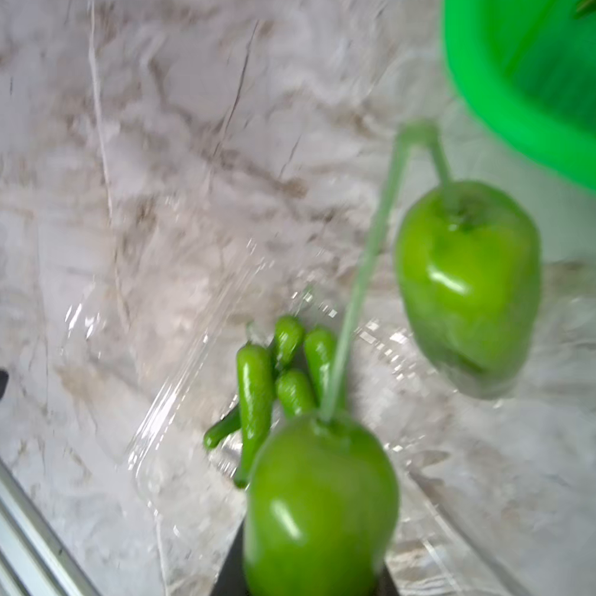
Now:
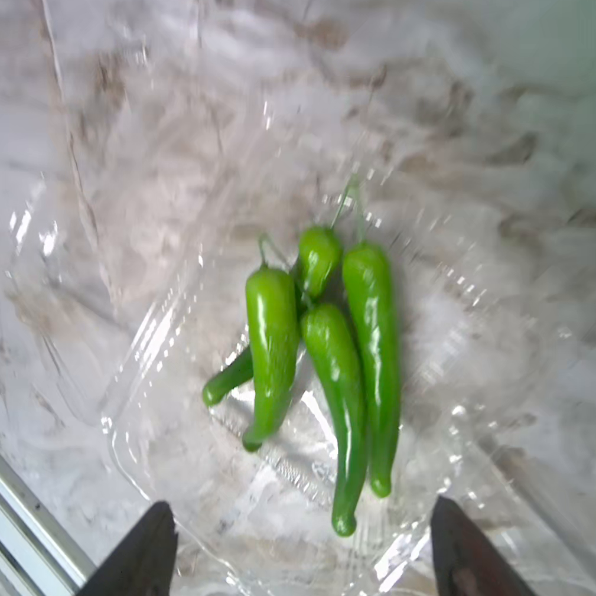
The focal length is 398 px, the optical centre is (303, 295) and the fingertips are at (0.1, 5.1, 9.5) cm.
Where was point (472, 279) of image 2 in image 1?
[396, 351]
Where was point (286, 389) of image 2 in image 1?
[264, 433]
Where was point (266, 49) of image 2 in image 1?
[254, 196]
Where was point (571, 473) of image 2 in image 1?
[478, 497]
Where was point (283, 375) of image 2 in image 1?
[262, 422]
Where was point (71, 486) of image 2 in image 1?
[92, 529]
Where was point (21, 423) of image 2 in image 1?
[55, 474]
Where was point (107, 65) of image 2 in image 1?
[146, 204]
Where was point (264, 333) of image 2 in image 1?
[248, 389]
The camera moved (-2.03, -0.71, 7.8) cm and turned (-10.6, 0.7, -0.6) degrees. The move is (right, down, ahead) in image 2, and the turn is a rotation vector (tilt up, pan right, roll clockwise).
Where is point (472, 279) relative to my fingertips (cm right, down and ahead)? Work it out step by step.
In image 1: (396, 351)
Lens distortion: small
Without the rotation = (396, 351) rotated by (10.6, -0.7, 0.6) degrees = (390, 278)
Shift in x = 390 - 472 = -82 px
Pixels from centre = 390 - 303 = 87 px
Depth = (focal length × move right - pixels from centre × move ahead) / shift = (398 × (-2.03) - 87 × 7.8) / (-82) = (-807.94 - 678.6) / (-82) = -1486.54 / (-82) = 18.1 cm
Right of the camera = (x - centre x) × depth / focal length = (472 - 303) × 18.1 / 398 = 7.7 cm
Down from the camera = (y - centre y) × depth / focal length = (279 - 295) × 18.1 / 398 = -0.7 cm
Offset = (right, down, depth) - fingertips = (7.7, -0.7, 18.1) - (0.1, 5.1, 9.5) = (7.6, -5.8, 8.6) cm
Between the fingers? no
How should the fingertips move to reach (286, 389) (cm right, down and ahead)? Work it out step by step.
In image 1: (264, 433)
Lens distortion: small, but non-square pixels can throw off triangulation
Depth ≈ 17.5 cm
Right of the camera ≈ -0.8 cm
Down from the camera ≈ 3.8 cm
Offset = (right, down, depth) - fingertips = (-0.8, 3.8, 17.5) - (0.1, 5.1, 9.5) = (-0.9, -1.3, 8.0) cm
Between the fingers? no
